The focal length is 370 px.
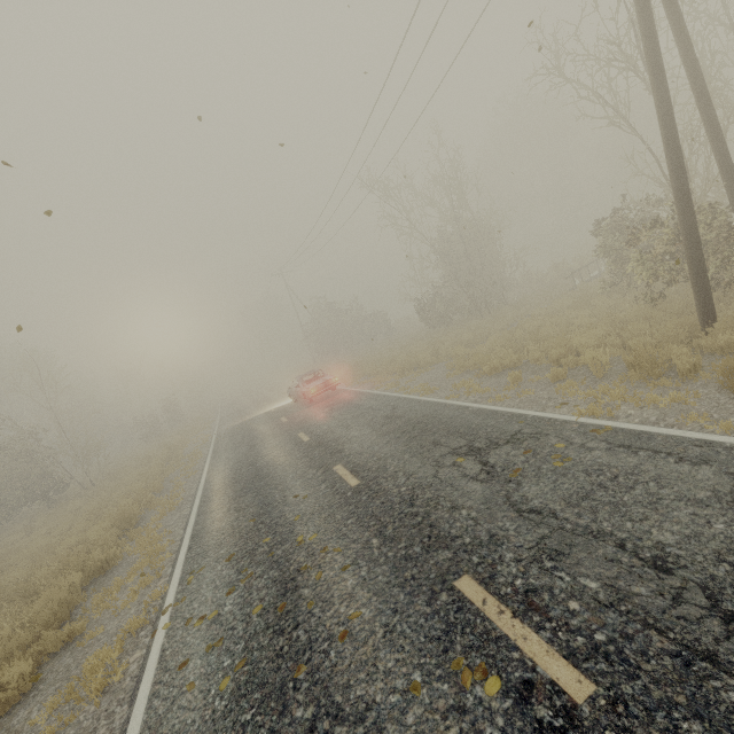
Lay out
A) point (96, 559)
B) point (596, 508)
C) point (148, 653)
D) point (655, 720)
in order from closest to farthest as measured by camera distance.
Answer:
point (655, 720)
point (596, 508)
point (148, 653)
point (96, 559)

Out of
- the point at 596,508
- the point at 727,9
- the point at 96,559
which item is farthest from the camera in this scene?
the point at 727,9

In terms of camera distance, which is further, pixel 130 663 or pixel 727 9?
pixel 727 9

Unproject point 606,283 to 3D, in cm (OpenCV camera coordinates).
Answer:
(959, -333, 1471)

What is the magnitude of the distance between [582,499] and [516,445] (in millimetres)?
1901

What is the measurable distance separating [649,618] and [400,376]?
14.2 m

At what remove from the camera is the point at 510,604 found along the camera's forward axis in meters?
3.36

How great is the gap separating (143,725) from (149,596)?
3.20 m

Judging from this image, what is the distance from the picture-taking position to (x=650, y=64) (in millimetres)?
7383

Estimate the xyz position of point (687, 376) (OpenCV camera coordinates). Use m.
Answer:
(5.64, 0.17, 6.46)

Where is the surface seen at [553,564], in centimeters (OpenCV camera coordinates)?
(183, 194, 360)

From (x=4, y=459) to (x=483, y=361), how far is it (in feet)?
82.2

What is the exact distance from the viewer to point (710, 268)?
9000 millimetres

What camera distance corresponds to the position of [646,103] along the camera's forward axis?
31.3 m

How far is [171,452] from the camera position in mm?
22141

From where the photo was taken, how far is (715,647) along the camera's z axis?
97.0 inches

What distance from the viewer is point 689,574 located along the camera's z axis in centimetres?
299

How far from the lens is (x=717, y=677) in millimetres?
2312

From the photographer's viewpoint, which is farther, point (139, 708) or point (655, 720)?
point (139, 708)

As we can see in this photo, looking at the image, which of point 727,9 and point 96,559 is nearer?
point 96,559

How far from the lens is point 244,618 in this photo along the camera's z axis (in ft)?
15.7
